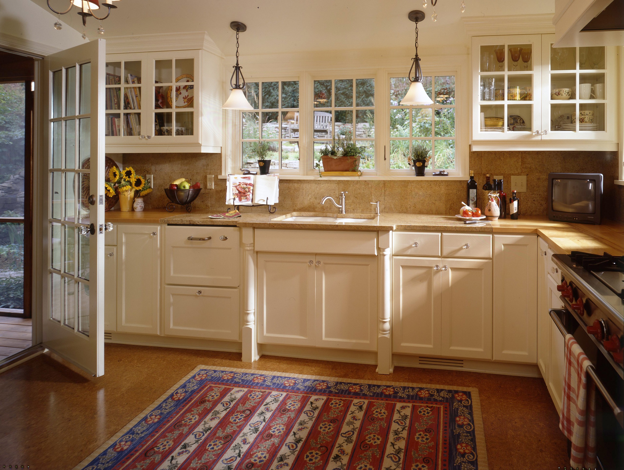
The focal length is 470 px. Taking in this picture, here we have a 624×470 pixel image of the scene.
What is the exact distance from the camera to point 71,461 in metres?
1.99

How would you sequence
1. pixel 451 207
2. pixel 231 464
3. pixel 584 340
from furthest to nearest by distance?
pixel 451 207 > pixel 231 464 > pixel 584 340

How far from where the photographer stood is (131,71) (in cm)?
356

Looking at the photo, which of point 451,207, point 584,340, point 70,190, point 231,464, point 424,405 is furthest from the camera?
point 451,207

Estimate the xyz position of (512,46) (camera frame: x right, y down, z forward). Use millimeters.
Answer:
(1307, -1232, 3086)

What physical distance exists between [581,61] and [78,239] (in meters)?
3.33

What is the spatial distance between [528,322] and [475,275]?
0.41 metres

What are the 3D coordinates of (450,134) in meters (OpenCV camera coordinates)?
(1.03, -0.75, 3.52)

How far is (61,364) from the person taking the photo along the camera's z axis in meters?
3.06

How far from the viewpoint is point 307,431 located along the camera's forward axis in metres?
2.23

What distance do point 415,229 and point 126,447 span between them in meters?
1.92

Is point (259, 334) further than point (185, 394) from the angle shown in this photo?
Yes

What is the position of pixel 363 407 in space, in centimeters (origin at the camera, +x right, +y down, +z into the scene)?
(27, 90, 246)

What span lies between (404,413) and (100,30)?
95.7 inches

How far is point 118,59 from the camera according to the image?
140 inches

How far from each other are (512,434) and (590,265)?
958mm

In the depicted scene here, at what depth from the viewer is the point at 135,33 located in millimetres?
3461

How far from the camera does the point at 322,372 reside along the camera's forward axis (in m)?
2.92

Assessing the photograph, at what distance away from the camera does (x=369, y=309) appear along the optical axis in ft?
9.75

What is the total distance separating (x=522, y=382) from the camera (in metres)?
2.79

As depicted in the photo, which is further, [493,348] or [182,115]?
[182,115]

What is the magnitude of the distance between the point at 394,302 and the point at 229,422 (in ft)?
3.99
